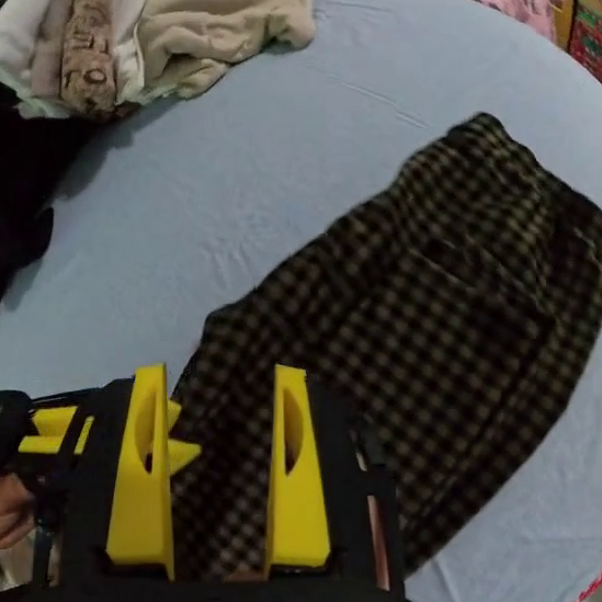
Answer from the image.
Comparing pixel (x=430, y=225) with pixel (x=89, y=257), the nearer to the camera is pixel (x=430, y=225).
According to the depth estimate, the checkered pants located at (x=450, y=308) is 23.8 cm from the camera.
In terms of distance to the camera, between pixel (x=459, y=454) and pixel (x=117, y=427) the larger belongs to pixel (x=459, y=454).
